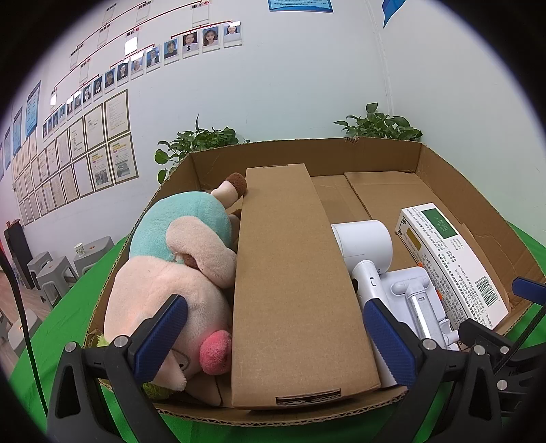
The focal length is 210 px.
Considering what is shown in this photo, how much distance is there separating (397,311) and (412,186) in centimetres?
27.2

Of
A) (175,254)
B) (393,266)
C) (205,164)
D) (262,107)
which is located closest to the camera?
(175,254)

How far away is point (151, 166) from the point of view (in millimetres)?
1244

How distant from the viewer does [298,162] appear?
0.342m

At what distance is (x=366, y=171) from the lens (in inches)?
14.03

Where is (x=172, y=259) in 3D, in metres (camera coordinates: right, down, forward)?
(-0.070, 0.018, 0.129)

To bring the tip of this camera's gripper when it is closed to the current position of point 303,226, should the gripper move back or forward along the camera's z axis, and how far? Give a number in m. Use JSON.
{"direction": "forward", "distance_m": 0.042}

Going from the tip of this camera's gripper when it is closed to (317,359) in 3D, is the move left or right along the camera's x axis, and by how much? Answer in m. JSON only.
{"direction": "right", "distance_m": 0.023}

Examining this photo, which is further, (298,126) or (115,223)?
(115,223)

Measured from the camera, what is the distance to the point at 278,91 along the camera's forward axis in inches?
40.61

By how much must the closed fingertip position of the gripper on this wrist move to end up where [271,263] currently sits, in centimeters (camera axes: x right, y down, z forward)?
(-0.2, -1.4, 1.5)

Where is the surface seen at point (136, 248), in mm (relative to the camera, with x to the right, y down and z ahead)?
(-104, 12, 132)

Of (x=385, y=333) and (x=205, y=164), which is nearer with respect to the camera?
(x=385, y=333)

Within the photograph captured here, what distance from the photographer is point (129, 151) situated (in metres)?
1.194

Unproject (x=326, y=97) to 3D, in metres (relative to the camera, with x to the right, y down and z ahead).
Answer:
(0.312, -0.815, 1.037)

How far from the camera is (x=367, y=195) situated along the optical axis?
1.006ft

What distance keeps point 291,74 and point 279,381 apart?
1359mm

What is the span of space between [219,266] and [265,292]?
35 millimetres

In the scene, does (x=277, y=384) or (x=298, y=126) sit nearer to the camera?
(x=277, y=384)

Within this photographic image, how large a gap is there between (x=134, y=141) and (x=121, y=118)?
254 millimetres

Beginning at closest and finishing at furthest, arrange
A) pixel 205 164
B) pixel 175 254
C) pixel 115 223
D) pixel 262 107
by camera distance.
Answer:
1. pixel 175 254
2. pixel 205 164
3. pixel 262 107
4. pixel 115 223

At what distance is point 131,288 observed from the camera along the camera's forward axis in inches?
4.08

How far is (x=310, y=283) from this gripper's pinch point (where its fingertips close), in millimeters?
24

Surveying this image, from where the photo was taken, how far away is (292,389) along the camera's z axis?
3.22 inches

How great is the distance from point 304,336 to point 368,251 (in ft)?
0.324

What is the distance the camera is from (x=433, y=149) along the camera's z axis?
2.406 ft

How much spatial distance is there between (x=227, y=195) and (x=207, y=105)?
1.211 m
